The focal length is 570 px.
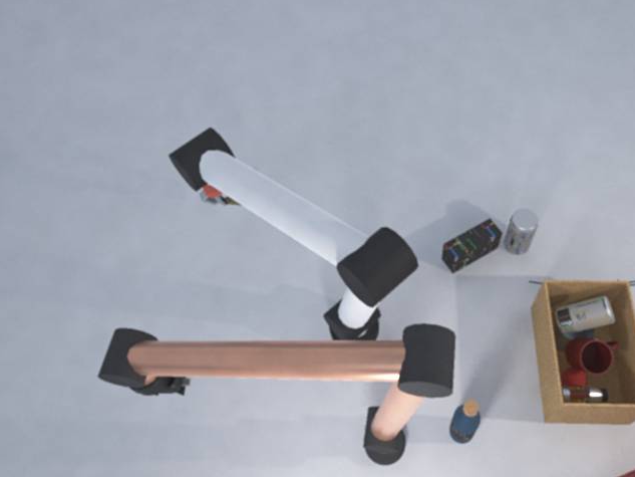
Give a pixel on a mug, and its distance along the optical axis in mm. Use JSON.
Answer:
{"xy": [591, 355], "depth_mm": 1325}

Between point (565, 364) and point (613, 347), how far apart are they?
0.522 feet

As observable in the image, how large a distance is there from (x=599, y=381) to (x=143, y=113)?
5.433 ft

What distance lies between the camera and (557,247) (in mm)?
1562

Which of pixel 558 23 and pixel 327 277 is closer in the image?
pixel 327 277

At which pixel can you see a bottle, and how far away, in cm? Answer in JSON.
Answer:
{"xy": [583, 394], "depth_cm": 127.4}

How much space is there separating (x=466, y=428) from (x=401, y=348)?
0.54 m

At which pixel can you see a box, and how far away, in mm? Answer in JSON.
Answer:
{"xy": [470, 245], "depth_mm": 1504}

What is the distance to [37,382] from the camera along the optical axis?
157.2 centimetres

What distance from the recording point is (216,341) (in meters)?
0.94

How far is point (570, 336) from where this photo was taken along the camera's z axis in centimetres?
142.3

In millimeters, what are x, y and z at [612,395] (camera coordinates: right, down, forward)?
(723, 385, 1341)

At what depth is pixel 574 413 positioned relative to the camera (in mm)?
1240

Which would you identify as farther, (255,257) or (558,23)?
(558,23)

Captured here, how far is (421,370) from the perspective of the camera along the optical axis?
74.9 cm

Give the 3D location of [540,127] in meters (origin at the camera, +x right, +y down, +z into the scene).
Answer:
(0.720, -0.361, 1.783)

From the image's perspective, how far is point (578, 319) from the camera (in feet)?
4.24

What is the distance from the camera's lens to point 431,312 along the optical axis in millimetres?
1516

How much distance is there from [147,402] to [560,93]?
5.167ft

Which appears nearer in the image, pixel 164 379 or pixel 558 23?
pixel 164 379
